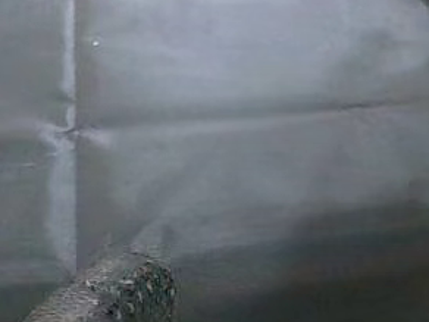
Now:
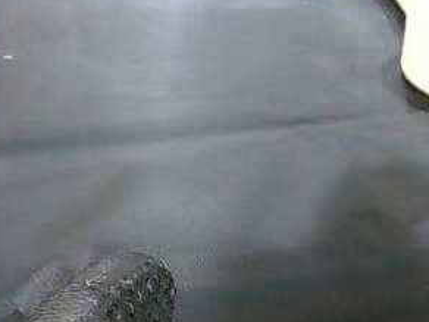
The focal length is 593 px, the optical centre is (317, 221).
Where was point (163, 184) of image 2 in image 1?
[242, 156]
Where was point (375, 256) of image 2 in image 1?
[426, 221]
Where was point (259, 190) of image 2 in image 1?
[324, 163]
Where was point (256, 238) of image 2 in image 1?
[325, 203]
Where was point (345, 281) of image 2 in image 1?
[401, 241]
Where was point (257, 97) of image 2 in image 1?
[317, 83]
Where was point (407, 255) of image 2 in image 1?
out of view
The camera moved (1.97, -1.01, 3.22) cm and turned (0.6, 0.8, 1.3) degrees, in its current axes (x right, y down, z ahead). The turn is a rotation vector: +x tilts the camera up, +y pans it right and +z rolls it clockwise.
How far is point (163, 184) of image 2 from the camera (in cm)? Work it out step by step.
In image 1: (242, 156)
Lens distortion: small
With the camera's turn undone = (242, 156) rotated by (-0.6, -0.8, -1.3) degrees = (232, 164)
Disparity in x = 232 - 163 = 69 px
Pixels from centre = 232 - 317 = -85 px
Depth = (focal length × move right - pixels from centre × move ahead) / disparity = (593 × 1.97 - (-85) × 3.22) / 69 = (1168.21 - (-273.7)) / 69 = 1441.91 / 69 = 20.9 cm
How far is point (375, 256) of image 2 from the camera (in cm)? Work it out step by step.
In image 1: (426, 221)
Lens distortion: small
With the camera's turn undone = (426, 221) rotated by (-0.6, -0.8, -1.3) degrees = (418, 225)
Disparity in x = 418 - 375 = 43 px
Pixels from centre = 418 - 317 = 101 px
Depth = (focal length × move right - pixels from centre × move ahead) / disparity = (593 × 1.97 - 101 × 3.22) / 43 = (1168.21 - 325.22) / 43 = 842.99 / 43 = 19.6 cm
